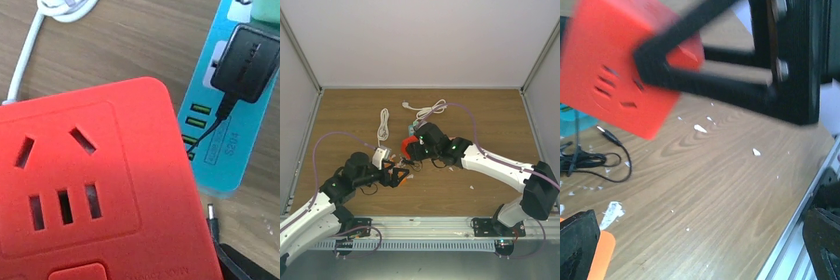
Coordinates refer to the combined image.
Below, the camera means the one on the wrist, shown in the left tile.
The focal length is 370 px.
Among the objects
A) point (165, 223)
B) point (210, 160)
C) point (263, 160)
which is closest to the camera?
point (165, 223)

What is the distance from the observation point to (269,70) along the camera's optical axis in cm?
18.7

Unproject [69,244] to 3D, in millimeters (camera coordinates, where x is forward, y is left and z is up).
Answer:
(77, 15, -22)

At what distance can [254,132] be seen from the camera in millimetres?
232

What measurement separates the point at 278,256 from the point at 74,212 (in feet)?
0.655

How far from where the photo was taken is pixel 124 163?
0.272 feet

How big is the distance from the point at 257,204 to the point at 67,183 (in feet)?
0.646

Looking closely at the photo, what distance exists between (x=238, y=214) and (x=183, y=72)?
10.9cm

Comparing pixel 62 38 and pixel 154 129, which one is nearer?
pixel 154 129

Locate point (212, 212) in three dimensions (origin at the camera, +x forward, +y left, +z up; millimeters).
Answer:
(251, -47, -48)

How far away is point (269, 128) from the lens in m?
0.262

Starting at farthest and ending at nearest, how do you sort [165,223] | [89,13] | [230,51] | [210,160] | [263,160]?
[89,13], [263,160], [210,160], [230,51], [165,223]

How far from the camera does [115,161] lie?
8.3 cm

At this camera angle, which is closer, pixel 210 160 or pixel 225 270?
pixel 225 270

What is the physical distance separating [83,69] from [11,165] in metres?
0.226

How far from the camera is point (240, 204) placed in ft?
0.829

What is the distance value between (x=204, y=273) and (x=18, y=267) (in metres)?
0.039

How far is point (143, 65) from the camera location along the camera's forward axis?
28.8cm

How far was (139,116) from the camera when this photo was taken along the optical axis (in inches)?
3.41

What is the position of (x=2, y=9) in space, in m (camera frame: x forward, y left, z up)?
(0.326, 0.129, 0.124)

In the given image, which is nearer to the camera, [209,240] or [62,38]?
[209,240]

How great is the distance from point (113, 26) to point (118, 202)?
24.7cm

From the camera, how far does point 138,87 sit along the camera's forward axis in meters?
0.089
